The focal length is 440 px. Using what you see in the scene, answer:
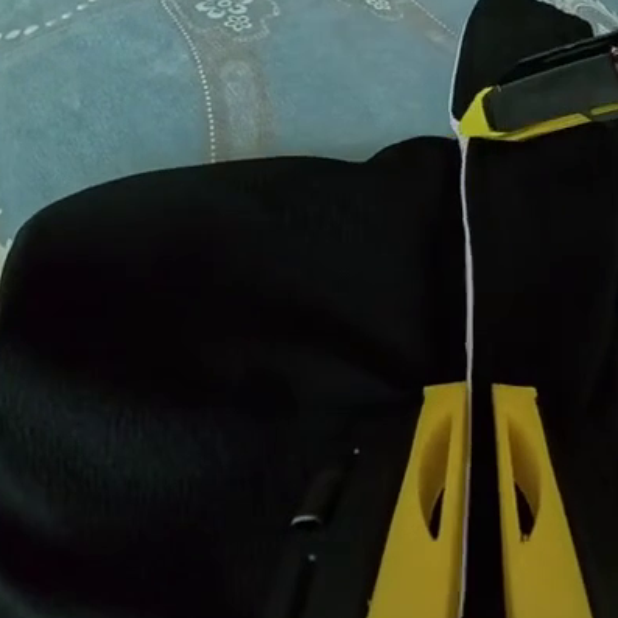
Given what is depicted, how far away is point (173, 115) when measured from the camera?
21.6cm

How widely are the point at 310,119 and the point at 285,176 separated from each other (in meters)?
0.063

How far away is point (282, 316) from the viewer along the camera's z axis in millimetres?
166

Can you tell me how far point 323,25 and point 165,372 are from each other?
0.765ft

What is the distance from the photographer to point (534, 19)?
0.296m

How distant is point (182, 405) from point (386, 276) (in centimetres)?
9.0

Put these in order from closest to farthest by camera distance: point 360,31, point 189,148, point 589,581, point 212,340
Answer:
point 589,581
point 212,340
point 189,148
point 360,31

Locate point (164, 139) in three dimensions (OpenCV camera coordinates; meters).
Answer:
(-0.074, -0.081, 0.211)

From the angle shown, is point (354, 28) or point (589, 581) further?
point (354, 28)

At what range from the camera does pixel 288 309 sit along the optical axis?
0.167 m

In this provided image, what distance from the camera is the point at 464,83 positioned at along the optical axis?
25.2 centimetres

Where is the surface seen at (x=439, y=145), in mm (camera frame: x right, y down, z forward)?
(59, -83, 209)

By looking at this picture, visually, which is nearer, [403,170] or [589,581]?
[589,581]

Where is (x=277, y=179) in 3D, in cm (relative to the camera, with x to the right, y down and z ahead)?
(-1.5, -5.2, 18.3)

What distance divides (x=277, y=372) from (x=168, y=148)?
0.412 feet

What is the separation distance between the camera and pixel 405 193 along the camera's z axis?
0.629 ft

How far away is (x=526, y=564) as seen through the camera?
0.059 meters

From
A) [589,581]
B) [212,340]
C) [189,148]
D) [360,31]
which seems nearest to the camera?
[589,581]

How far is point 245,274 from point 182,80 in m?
0.132

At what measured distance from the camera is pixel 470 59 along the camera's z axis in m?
0.264

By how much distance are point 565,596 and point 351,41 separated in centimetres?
30.0

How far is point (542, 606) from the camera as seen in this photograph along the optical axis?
51 millimetres

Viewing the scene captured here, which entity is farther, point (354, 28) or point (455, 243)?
point (354, 28)
